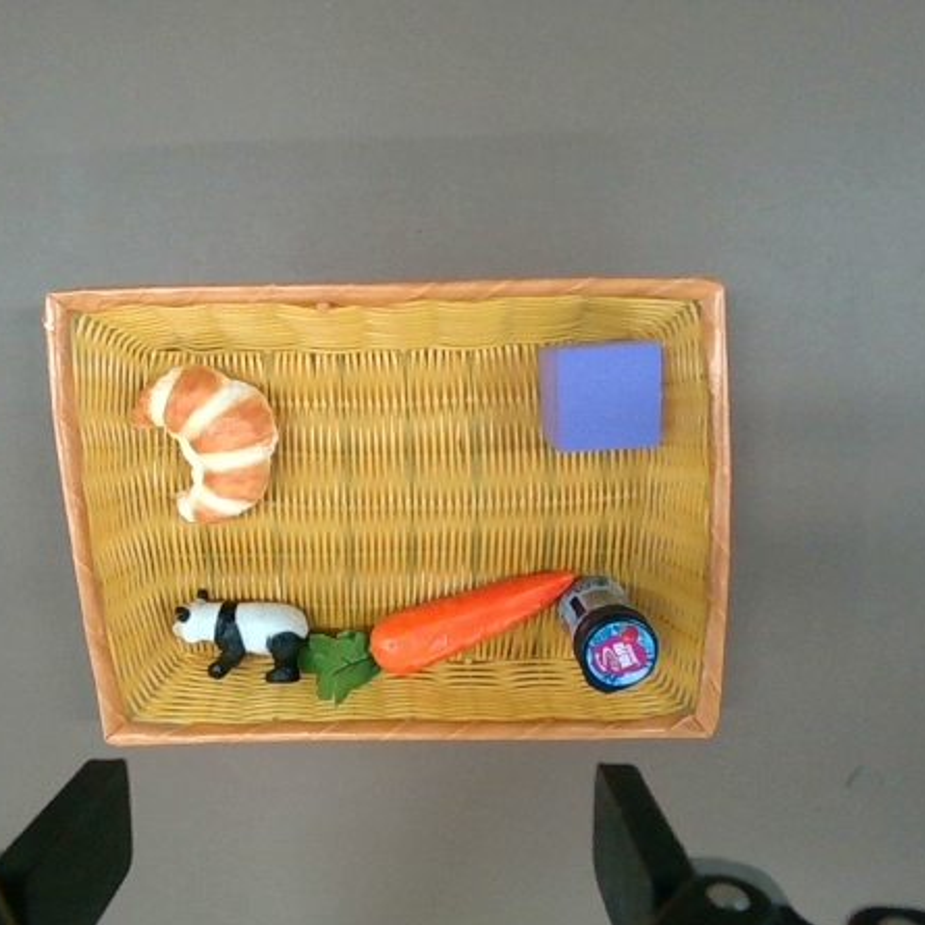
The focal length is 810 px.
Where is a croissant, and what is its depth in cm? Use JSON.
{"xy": [219, 416], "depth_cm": 48.7}
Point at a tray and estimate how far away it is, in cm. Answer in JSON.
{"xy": [420, 487], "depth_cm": 54.3}
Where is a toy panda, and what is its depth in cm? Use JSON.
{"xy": [246, 628], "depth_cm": 53.0}
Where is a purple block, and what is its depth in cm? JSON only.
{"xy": [601, 389], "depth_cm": 46.8}
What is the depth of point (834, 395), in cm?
53.3
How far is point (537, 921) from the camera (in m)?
0.612
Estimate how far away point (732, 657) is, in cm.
56.9
